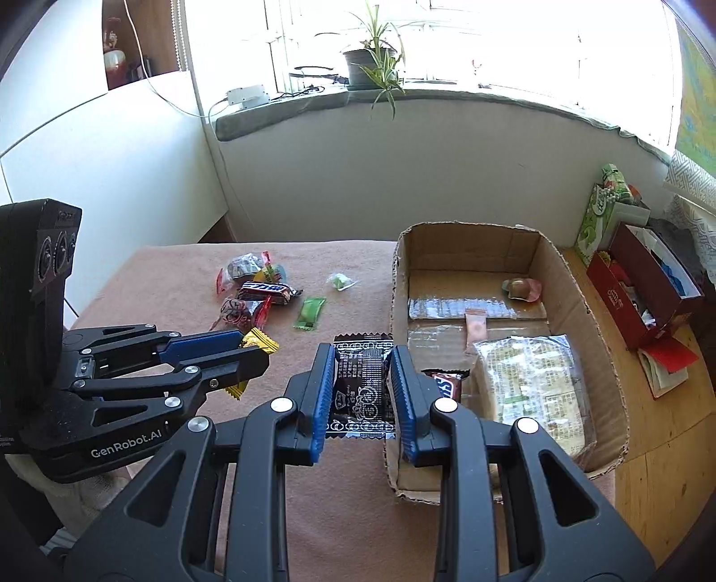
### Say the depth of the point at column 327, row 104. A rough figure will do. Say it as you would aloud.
Fifty-nine centimetres

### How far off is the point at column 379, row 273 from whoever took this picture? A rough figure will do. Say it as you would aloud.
Thirty-three centimetres

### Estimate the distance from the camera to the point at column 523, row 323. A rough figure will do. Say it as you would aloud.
Twenty-five centimetres

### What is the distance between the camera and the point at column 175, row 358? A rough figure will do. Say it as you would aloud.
Thirteen centimetres

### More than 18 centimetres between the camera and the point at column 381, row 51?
Yep

